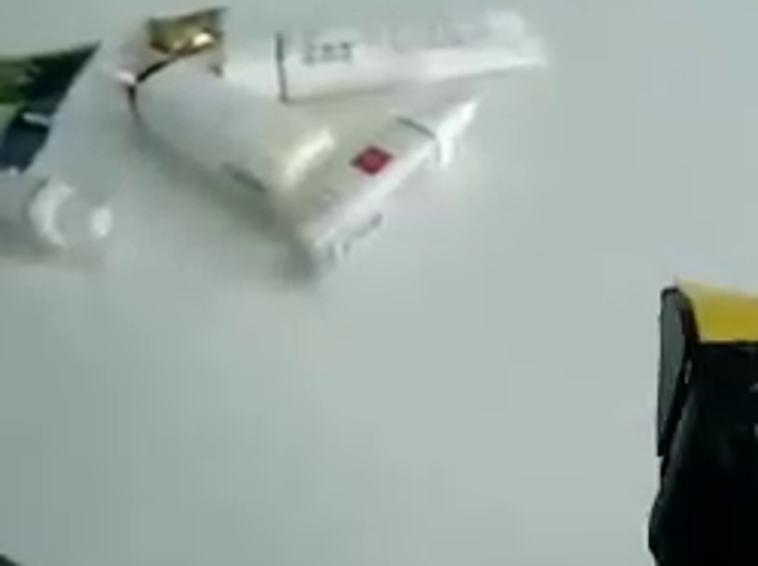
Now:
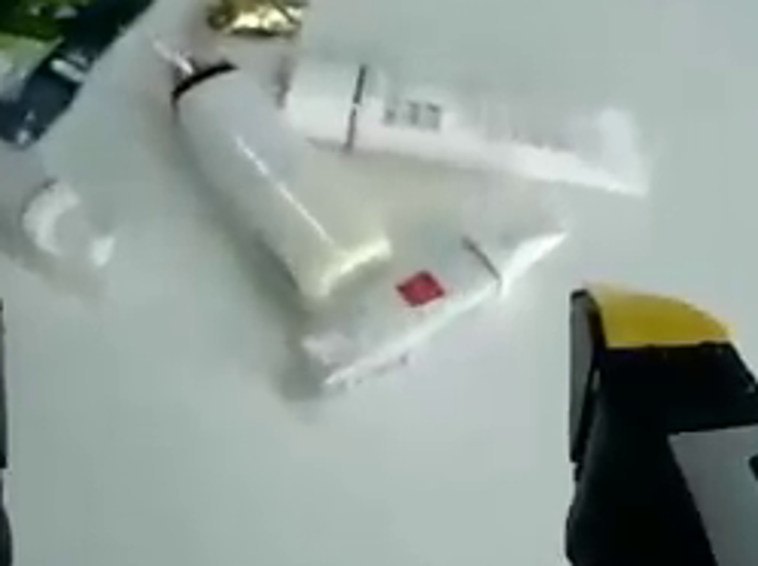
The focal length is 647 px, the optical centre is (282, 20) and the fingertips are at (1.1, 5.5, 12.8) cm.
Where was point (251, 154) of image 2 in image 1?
[206, 110]
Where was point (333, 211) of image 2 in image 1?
[281, 123]
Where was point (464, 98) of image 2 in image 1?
[367, 30]
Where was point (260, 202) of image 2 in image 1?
[221, 142]
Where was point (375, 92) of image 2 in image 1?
[294, 48]
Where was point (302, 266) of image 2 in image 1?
[268, 172]
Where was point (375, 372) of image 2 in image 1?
[357, 235]
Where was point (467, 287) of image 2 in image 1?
[411, 149]
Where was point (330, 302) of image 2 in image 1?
[297, 192]
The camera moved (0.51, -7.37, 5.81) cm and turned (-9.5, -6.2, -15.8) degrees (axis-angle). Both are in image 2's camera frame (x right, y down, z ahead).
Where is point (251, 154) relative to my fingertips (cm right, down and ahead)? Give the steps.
Match in image 1: (206, 110)
Lens distortion: small
With the camera's turn undone = (206, 110) rotated by (9.5, 6.2, 15.8) degrees = (269, -11)
Disparity in y = -11 - 154 = -165 px
Pixels from centre = -11 - 20 = -31 px
Depth = (focal length × move down - pixels from centre × move ahead) / disparity = (647 × (-7.37) - (-31) × 5.81) / (-165) = (-4768.39 - (-180.11)) / (-165) = -4588.28 / (-165) = 27.8 cm
Right of the camera = (x - centre x) × depth / focal length = (251 - 282) × 27.8 / 647 = -1.3 cm
Down from the camera = (y - centre y) × depth / focal length = (154 - 20) × 27.8 / 647 = 5.8 cm
From the fingertips = (right, down, depth) - fingertips = (-1.3, 5.8, 27.8) - (1.1, 5.5, 12.8) = (-2.4, 0.3, 15.0) cm
Between the fingers? no
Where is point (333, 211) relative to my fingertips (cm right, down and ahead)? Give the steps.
Match in image 1: (281, 123)
Lens distortion: small
With the camera's turn undone = (281, 123) rotated by (9.5, 6.2, 15.8) degrees = (337, 22)
Disparity in y = 22 - 211 = -189 px
Pixels from centre = 22 - 20 = 2 px
Depth = (focal length × move down - pixels from centre × move ahead) / disparity = (647 × (-7.37) - 2 × 5.81) / (-189) = (-4768.39 - 11.62) / (-189) = -4780.01 / (-189) = 25.3 cm
Right of the camera ≈ 2.0 cm
Down from the camera ≈ 7.7 cm
From the fingertips = (right, down, depth) - fingertips = (2.0, 7.7, 25.3) - (1.1, 5.5, 12.8) = (0.9, 2.2, 12.5) cm
Between the fingers? no
